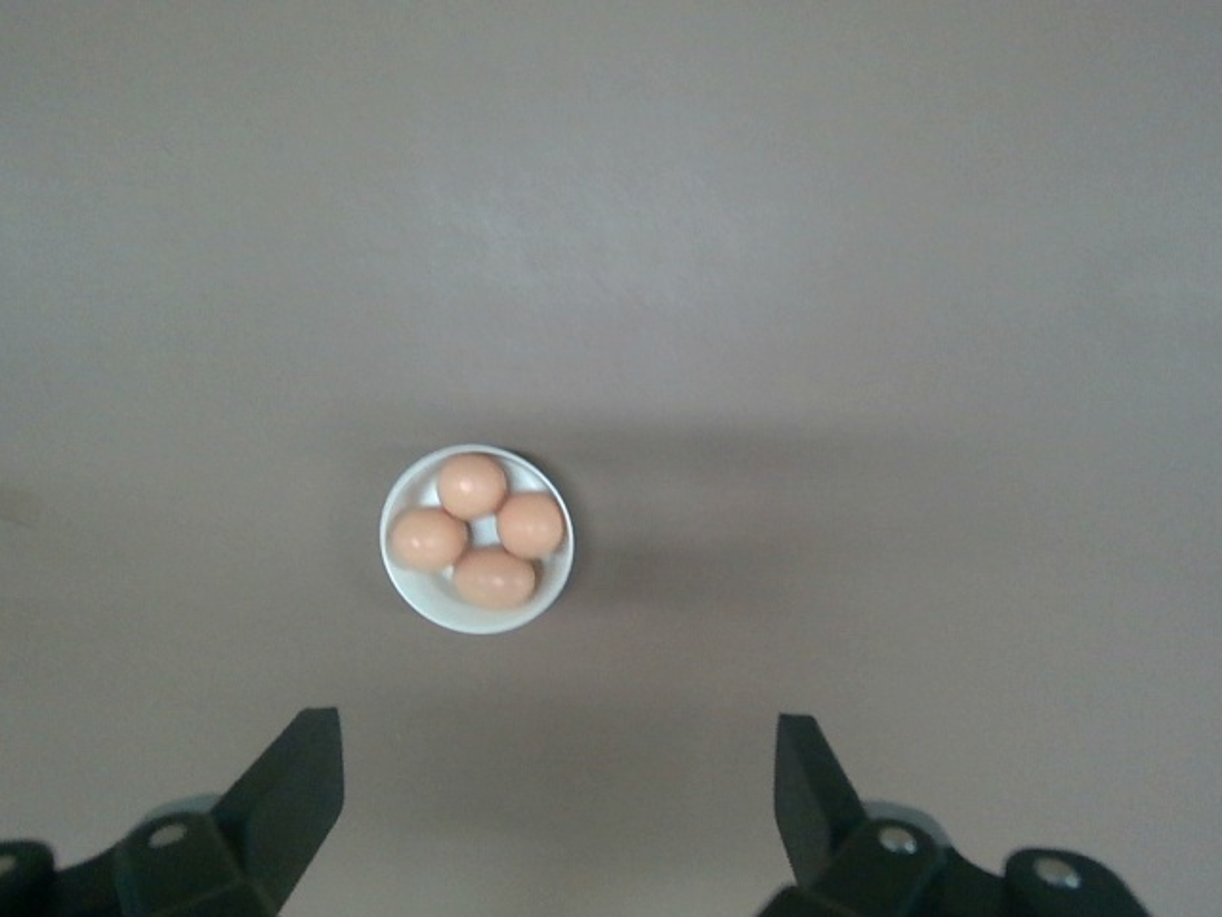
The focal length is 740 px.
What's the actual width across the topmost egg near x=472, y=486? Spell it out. Four centimetres.
